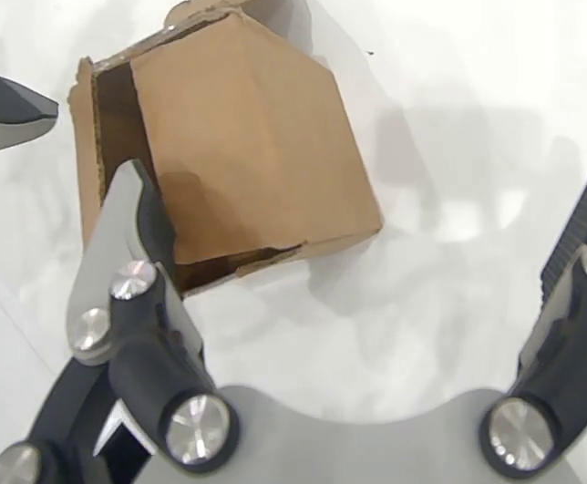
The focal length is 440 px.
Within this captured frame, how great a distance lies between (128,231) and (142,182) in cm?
1.5

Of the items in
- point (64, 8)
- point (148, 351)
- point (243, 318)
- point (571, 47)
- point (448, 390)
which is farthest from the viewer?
point (64, 8)

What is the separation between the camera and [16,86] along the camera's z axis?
201 millimetres

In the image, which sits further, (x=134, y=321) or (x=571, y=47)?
(x=571, y=47)

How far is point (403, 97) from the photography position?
0.187 m

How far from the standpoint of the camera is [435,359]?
0.192 metres

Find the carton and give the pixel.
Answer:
(250,129)

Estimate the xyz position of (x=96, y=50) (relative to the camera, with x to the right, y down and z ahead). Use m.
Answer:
(-0.122, -0.117, 0.265)

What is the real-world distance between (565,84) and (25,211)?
317 millimetres

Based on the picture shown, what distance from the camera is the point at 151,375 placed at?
7.9 centimetres

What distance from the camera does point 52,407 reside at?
0.088m

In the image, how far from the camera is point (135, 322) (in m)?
0.086

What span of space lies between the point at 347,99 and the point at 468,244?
0.085 m

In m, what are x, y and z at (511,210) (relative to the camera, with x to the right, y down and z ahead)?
(0.091, -0.012, 0.173)

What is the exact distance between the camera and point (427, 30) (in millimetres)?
179

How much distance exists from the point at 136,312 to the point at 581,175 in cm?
16.5

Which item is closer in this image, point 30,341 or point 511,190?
point 511,190

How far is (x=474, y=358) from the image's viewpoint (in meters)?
0.185
